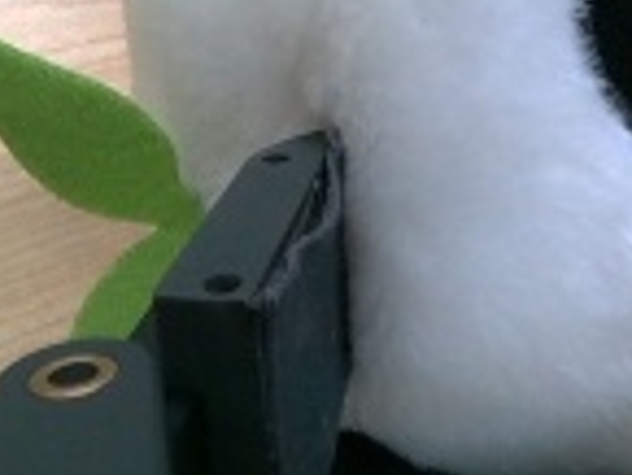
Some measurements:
**Which is closer to the camera if you compare the spot at pixel (254, 376) and the spot at pixel (616, 337)?**
the spot at pixel (254, 376)

**What's the z-distance of the spot at pixel (612, 128) from the camera? Report lengths in cm.**
approximately 9.8 centimeters

**the depth at the spot at pixel (102, 111)? Report lengths in cm.**
approximately 14.4 centimeters

